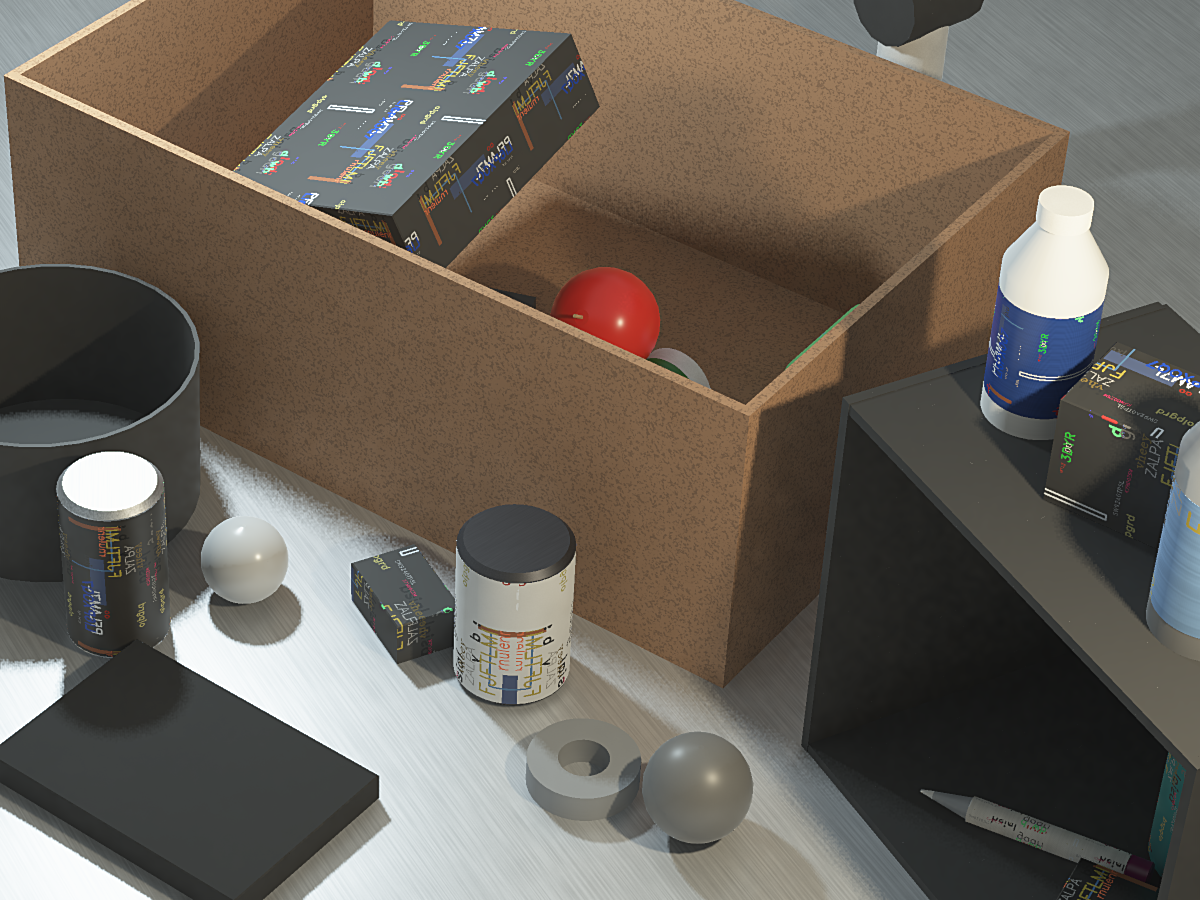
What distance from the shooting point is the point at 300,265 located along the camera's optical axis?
2055 mm

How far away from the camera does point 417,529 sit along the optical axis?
2.121 m

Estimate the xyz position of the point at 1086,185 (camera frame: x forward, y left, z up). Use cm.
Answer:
(249.5, -38.3, 20.8)

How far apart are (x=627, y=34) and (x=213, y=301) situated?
1.314 feet

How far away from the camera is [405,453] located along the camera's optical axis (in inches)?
82.21

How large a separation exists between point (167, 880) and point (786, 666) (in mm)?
429

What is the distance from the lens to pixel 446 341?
2.009 meters

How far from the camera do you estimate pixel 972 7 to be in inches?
92.93

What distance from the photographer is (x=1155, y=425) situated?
5.540 ft

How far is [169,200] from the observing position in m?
2.101

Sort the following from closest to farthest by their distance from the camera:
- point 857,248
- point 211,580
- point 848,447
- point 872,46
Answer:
point 848,447 < point 211,580 < point 857,248 < point 872,46

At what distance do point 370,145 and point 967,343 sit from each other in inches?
16.68

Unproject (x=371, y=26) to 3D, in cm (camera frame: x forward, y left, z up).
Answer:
(247.8, 17.9, 33.1)

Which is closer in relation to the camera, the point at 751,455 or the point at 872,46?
the point at 751,455

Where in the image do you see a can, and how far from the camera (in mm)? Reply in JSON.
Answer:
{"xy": [114, 552], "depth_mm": 1955}

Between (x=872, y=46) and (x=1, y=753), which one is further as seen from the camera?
(x=872, y=46)

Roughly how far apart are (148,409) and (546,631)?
1.289 ft

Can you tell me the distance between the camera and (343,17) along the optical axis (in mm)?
2440
